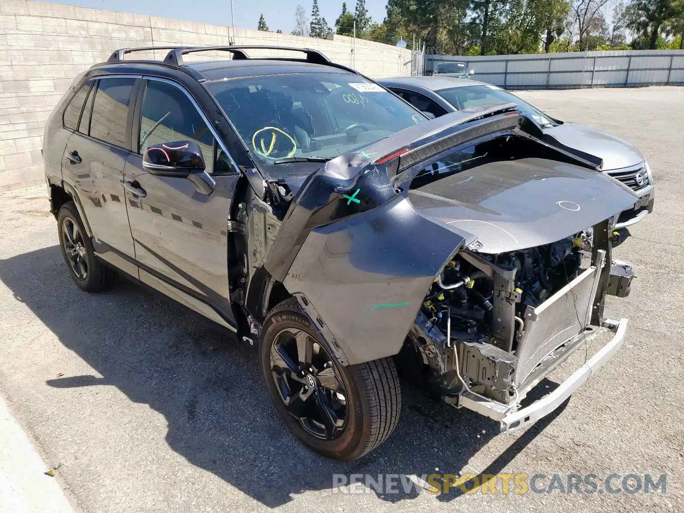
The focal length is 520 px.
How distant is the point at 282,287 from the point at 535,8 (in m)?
49.9

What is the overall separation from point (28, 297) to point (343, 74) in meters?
3.60

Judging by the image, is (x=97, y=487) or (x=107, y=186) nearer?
(x=97, y=487)

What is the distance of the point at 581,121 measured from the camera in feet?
51.8

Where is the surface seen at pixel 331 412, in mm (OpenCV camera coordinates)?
(-56, 809, 2670)

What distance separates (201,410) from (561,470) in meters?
2.07

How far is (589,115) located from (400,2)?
41.0m

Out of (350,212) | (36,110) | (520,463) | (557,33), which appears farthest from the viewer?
(557,33)

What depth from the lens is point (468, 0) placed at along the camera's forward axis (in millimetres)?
47000

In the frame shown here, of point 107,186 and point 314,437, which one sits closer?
point 314,437

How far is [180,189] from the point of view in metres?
3.12

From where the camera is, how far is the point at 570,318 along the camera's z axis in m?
2.68

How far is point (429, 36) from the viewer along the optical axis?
5206 centimetres

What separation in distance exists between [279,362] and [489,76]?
35.4 m

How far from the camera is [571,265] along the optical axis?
3084 mm

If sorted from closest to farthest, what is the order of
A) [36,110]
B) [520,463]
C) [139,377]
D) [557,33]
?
[520,463] → [139,377] → [36,110] → [557,33]

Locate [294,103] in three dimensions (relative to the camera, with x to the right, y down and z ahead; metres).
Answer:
(-0.31, -0.99, 3.34)

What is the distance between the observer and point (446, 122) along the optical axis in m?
2.70

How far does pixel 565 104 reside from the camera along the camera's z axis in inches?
851

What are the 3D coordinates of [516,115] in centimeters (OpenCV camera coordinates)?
(107, -86, 316)

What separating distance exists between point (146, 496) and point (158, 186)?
1.81 metres

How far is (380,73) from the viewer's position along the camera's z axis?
2367 centimetres

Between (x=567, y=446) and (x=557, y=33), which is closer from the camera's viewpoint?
(x=567, y=446)
